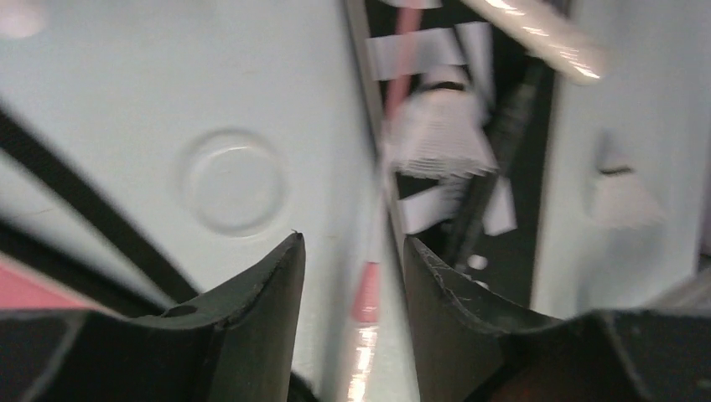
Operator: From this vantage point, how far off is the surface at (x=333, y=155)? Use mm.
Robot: 259
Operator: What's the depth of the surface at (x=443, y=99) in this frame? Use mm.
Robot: 252
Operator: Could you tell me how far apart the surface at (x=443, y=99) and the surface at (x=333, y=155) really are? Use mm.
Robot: 87
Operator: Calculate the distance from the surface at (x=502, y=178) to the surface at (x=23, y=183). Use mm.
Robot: 320
